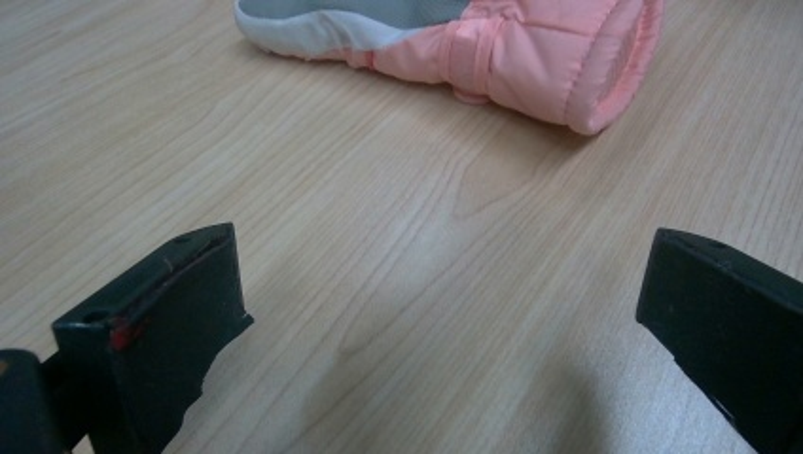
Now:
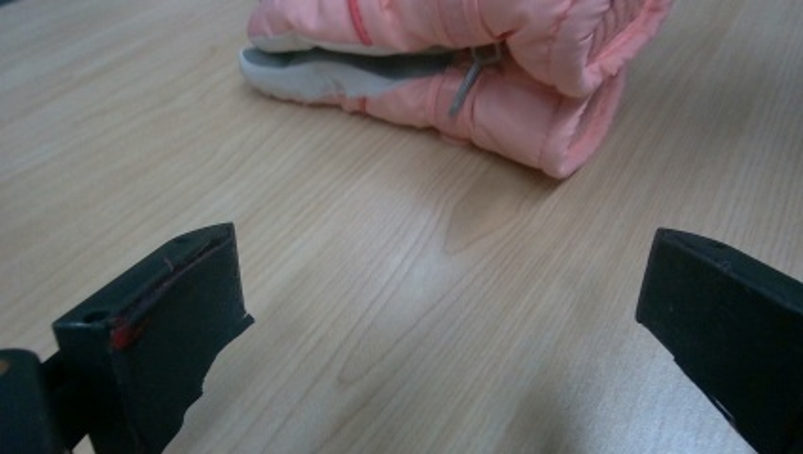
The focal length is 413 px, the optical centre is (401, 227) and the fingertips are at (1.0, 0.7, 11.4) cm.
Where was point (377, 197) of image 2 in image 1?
[382, 158]
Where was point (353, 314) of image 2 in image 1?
[355, 281]
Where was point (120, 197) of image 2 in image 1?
[110, 157]
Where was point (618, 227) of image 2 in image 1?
[643, 192]
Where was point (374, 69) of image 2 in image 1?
[382, 16]
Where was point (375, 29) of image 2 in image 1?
out of view
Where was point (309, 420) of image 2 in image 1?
[308, 392]
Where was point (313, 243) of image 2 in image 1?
[313, 205]
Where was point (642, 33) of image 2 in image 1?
out of view
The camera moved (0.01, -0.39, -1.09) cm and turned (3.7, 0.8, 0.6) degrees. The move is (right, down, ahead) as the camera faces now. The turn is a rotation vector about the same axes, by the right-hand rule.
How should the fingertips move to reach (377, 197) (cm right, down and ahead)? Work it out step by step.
Match in image 1: (382, 158)
Lens distortion: small
Without the rotation = (382, 158) rotated by (-3.7, -0.8, -0.6) degrees = (376, 185)
Disparity in y = 185 − 197 = -12 px
Pixels from centre = 185 − 227 = -42 px
Depth = (focal length × move down − pixels from centre × move ahead) / disparity = (413 × (-0.39) − (-42) × (-1.09)) / (-12) = (-161.07 − 45.78) / (-12) = -206.85 / (-12) = 17.2 cm
Right of the camera = (x − centre x) × depth / focal length = (377 − 401) × 17.2 / 413 = -1.0 cm
Down from the camera = (y − centre y) × depth / focal length = (197 − 227) × 17.2 / 413 = -1.2 cm
From the fingertips = (right, down, depth) − fingertips = (-1.0, -1.2, 17.2) − (1.0, 0.7, 11.4) = (-2.0, -1.9, 5.8) cm
Would closing now pinch that exact spot? no
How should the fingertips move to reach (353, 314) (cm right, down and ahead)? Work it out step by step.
Match in image 1: (355, 281)
Lens distortion: small
Without the rotation = (355, 281) rotated by (-3.7, -0.8, -0.6) degrees = (349, 309)
Disparity in y = 309 − 314 = -5 px, too small to triangulate
Depth ≈ 14.2 cm
Right of the camera = (x − centre x) × depth / focal length = (353 − 401) × 14.2 / 413 = -1.7 cm
Down from the camera = (y − centre y) × depth / focal length = (314 − 227) × 14.2 / 413 = 3.0 cm
From the fingertips = (right, down, depth) − fingertips = (-1.7, 3.0, 14.2) − (1.0, 0.7, 11.4) = (-2.7, 2.3, 2.8) cm
Would closing now pinch that exact spot? no
